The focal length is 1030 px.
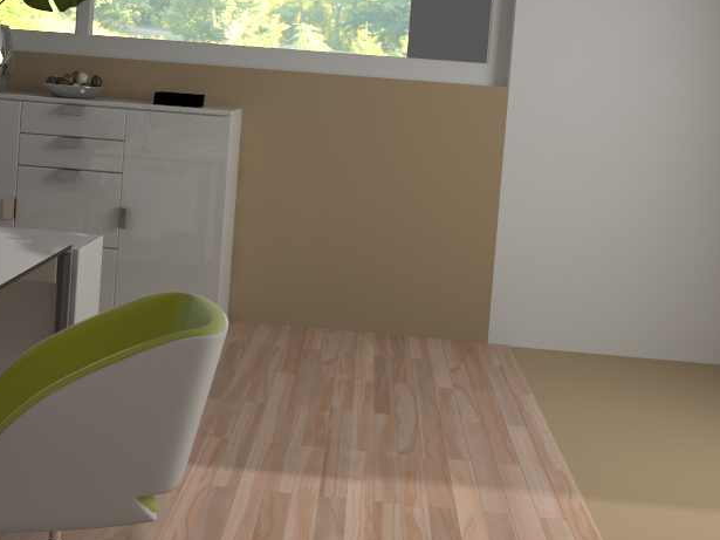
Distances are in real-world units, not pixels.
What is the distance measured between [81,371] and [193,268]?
2.96m

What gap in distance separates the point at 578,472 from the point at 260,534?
1.26 meters

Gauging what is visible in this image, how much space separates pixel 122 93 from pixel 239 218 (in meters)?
0.88

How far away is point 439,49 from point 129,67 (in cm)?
159

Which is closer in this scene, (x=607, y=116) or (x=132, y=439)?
(x=132, y=439)

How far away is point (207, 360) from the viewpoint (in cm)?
208

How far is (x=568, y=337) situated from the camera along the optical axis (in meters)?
5.36

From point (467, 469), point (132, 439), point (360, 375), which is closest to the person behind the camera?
point (132, 439)

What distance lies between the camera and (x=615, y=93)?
5.12m

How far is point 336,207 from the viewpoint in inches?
207

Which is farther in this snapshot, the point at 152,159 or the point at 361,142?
the point at 361,142

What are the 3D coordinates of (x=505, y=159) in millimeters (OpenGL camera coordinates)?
(731, 555, -5197)

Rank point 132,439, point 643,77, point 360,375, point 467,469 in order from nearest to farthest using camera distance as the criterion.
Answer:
point 132,439 < point 467,469 < point 360,375 < point 643,77

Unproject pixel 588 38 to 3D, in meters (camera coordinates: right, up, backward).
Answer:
(1.14, 1.15, -5.07)

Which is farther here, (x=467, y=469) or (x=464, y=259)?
(x=464, y=259)

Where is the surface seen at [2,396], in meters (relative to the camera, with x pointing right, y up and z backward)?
(-0.78, -0.27, -2.27)

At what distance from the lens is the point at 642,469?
385cm

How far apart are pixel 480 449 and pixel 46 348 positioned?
2.02 metres

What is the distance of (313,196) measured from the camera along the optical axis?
207 inches

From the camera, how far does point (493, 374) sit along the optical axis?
4842mm

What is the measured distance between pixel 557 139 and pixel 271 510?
269 centimetres

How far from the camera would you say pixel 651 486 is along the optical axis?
145 inches

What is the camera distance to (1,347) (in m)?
3.47
